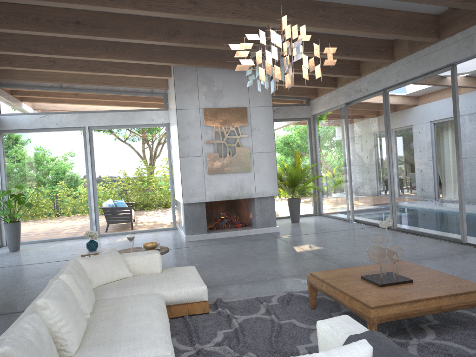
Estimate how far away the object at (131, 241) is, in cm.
488.9
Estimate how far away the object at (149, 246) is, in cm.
504.7
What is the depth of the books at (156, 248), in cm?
528.4
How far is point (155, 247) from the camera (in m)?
5.277
